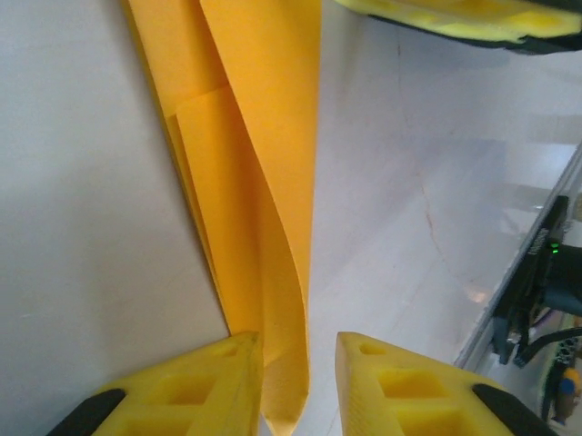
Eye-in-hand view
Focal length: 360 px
Who's closer to the camera, the spot at 405,206 or the paper plane near 255,136?
Answer:
the paper plane near 255,136
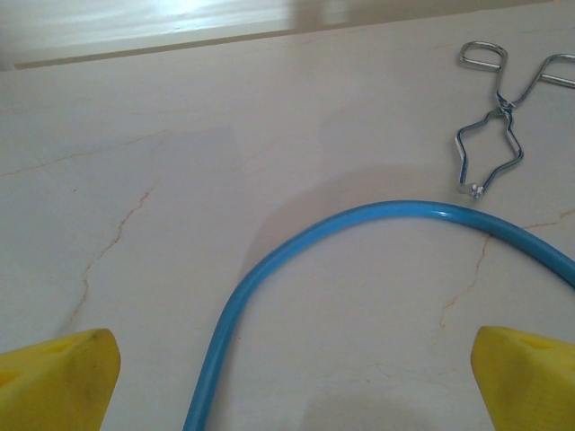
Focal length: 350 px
Who's closer to the camera, the spot at 525,296 or the spot at 37,217?
Answer:
the spot at 525,296
